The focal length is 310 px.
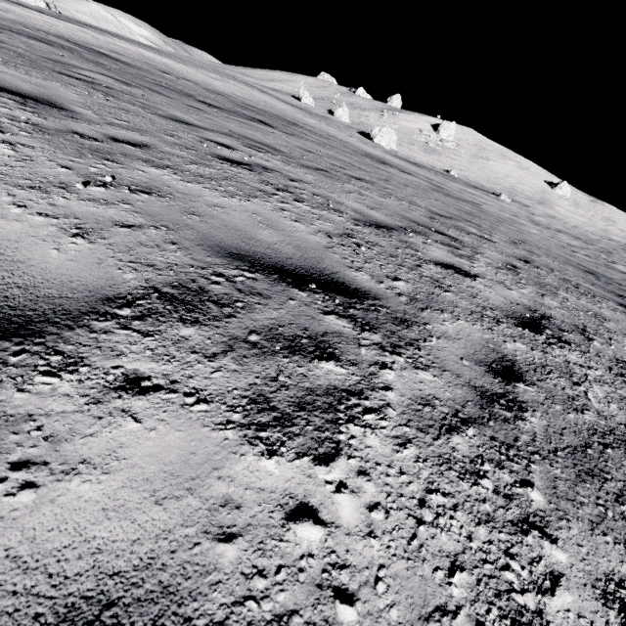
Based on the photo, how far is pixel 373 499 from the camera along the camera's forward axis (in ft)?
3.31

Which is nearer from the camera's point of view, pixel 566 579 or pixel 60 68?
pixel 566 579

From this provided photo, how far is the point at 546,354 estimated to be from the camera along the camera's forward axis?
2.50 metres

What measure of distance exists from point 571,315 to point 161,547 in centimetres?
480

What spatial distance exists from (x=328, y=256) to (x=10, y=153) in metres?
2.40

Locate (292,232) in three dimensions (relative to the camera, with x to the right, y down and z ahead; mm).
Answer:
(-182, -733, 2844)

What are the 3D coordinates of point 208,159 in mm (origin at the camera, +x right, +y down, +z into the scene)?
(-1314, -1931, 3949)

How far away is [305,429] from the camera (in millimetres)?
1140

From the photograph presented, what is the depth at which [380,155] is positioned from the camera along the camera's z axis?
73.2 ft

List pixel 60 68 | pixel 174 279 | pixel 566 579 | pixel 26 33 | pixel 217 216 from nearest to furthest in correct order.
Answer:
1. pixel 566 579
2. pixel 174 279
3. pixel 217 216
4. pixel 60 68
5. pixel 26 33

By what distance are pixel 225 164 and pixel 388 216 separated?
8.32 ft

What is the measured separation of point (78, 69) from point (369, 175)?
287 inches

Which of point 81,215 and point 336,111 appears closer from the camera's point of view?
point 81,215

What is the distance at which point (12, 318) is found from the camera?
45.0 inches

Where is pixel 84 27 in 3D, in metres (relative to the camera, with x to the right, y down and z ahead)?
(-14.75, -18.42, 20.22)

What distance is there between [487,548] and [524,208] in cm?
4514

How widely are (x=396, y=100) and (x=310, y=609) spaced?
89877 mm

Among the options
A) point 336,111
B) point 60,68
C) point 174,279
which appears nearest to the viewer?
point 174,279

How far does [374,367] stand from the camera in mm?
1555

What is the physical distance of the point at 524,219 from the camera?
22.7 meters

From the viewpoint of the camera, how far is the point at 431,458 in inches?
47.5

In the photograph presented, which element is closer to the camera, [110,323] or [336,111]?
[110,323]

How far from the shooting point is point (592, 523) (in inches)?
47.2
